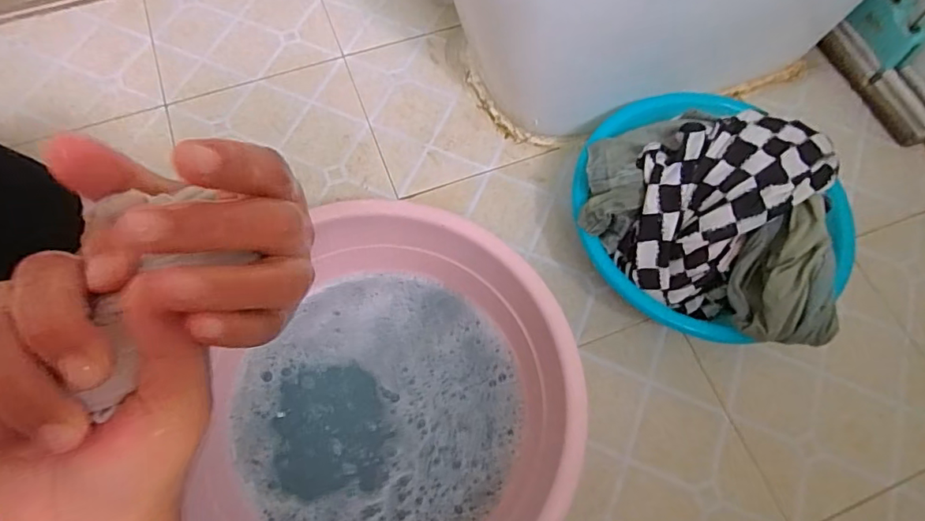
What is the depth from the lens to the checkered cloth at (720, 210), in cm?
61.8
